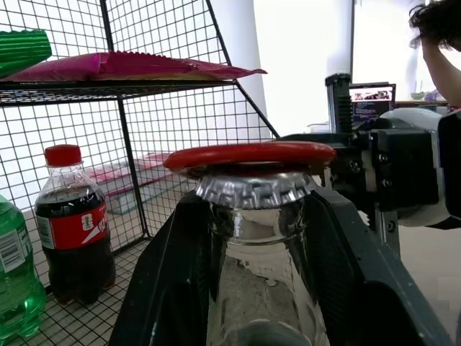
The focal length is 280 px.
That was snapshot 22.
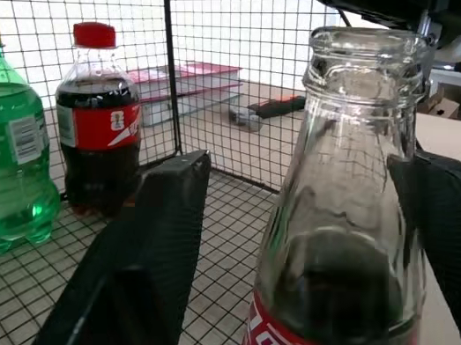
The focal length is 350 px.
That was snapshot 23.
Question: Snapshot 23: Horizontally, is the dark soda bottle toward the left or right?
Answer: left

